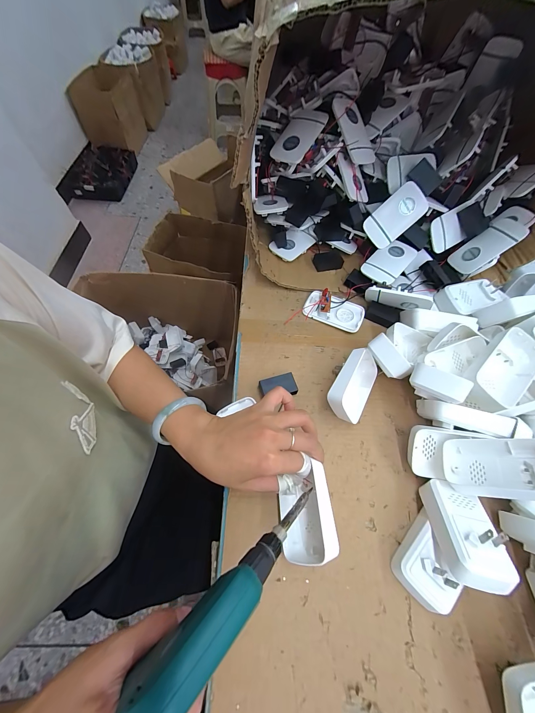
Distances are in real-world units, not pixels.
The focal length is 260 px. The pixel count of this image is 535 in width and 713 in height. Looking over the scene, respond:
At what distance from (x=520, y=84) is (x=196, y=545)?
983mm

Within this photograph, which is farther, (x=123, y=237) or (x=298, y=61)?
(x=123, y=237)

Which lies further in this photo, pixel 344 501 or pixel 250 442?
pixel 344 501

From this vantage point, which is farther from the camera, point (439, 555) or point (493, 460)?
point (493, 460)

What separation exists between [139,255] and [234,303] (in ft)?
2.937

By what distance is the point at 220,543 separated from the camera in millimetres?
281

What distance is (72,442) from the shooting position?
21.3cm

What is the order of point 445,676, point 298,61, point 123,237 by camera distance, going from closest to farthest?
point 445,676, point 298,61, point 123,237

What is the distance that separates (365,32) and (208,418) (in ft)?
2.204

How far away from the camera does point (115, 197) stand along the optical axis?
1.716 metres

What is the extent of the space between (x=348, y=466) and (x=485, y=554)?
0.452 ft

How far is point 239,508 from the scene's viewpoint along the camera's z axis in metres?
0.297

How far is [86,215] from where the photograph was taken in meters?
1.672

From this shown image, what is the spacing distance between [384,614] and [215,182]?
1.514 metres

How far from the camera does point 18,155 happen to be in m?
1.117

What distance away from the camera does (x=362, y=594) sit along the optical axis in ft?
0.869

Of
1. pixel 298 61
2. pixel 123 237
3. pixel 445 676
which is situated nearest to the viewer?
pixel 445 676

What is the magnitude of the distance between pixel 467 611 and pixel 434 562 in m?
0.068

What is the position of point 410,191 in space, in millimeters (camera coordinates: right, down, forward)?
(227, -263, 408)

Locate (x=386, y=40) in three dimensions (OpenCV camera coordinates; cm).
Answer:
(20.5, -54.5, 44.3)

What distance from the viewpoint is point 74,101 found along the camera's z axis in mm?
1794

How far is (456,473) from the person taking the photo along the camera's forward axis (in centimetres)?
30.2

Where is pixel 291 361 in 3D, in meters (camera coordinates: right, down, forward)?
(0.036, 0.007, 0.388)
